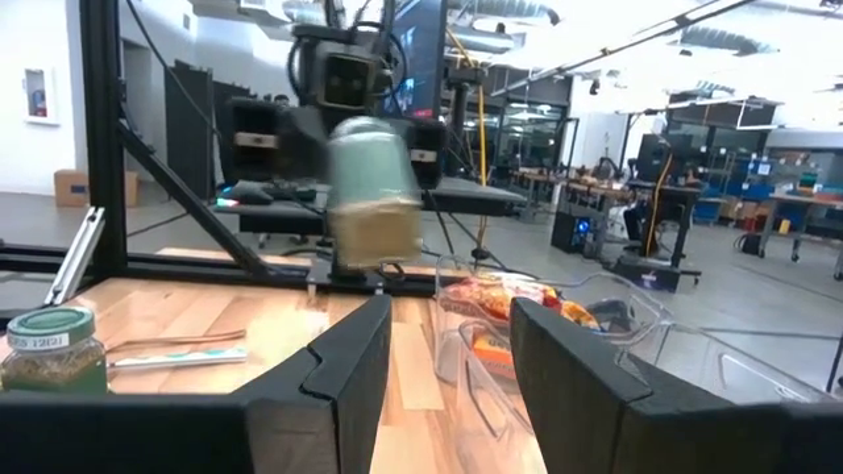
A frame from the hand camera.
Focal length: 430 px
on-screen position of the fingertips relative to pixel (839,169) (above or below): below
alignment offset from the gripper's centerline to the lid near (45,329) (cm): left 25.3, down 9.8
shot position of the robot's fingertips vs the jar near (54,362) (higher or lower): higher
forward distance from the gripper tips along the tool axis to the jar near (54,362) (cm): 13.5
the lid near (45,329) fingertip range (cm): 30.7
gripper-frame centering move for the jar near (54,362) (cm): left 24.8, down 11.9
